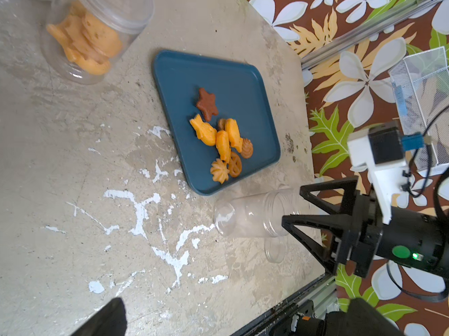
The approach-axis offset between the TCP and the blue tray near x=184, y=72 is 35 centimetres.
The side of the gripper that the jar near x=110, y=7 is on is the left.
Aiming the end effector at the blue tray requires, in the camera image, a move up.
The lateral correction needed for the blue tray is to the left.
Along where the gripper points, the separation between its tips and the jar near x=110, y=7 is 16 centimetres.
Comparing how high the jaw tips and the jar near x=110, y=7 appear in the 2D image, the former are lower.
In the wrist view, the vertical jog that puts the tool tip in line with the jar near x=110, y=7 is 13 centimetres up.
